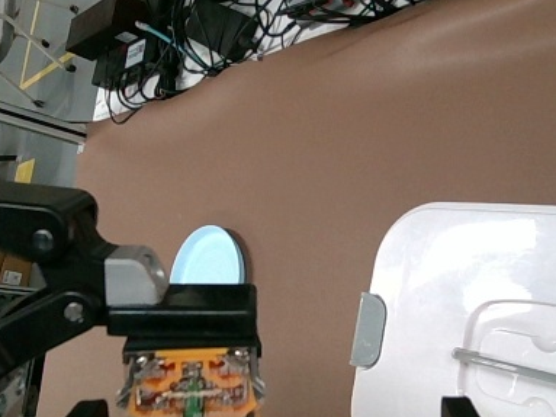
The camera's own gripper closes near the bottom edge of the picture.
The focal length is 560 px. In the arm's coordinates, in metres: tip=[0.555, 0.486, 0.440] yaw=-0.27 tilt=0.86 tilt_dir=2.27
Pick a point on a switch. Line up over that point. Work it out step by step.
Switch: pixel (192, 410)
Where the gripper would land: (275, 408)
Offset right in the picture ≈ 0.002 m
Offset up in the picture ≈ 0.001 m
Picture right, in the arm's axes = (cos(yaw), sin(yaw)) = (cos(-0.27), sin(-0.27)) = (0.964, -0.267)
Picture up, in the arm's axes = (-sin(yaw), cos(yaw)) = (0.267, 0.964)
Move = offset right × picture right + offset up × picture up = 0.002 × (0.964, -0.267) + 0.001 × (0.267, 0.964) = (0.002, 0.000) m
New position = tip + move = (0.555, 0.486) + (0.002, 0.000) = (0.557, 0.486) m
Distance to move = √(0.002² + 0.000²) = 0.002 m
Already lined up (within 0.02 m)? 0.002 < 0.02, so yes
